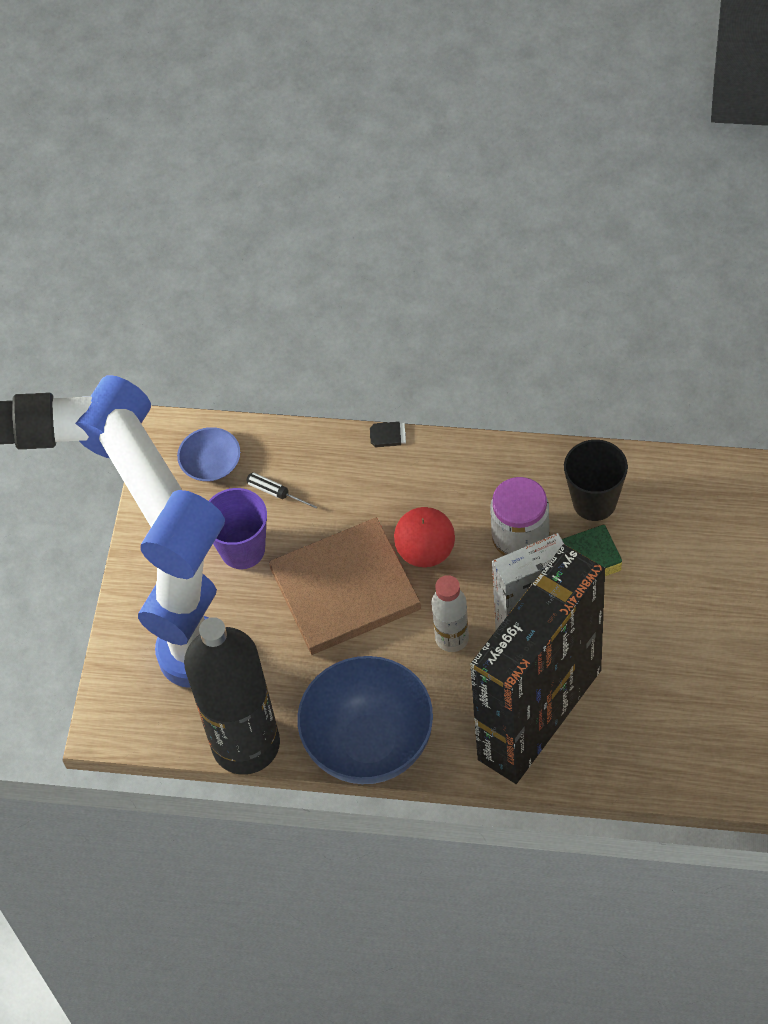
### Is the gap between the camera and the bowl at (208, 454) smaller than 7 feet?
No.

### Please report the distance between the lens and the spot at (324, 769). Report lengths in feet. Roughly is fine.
Around 9 feet.

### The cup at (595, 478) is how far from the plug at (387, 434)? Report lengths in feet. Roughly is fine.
Around 1 foot.

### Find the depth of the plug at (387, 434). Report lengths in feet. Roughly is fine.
Around 10 feet.

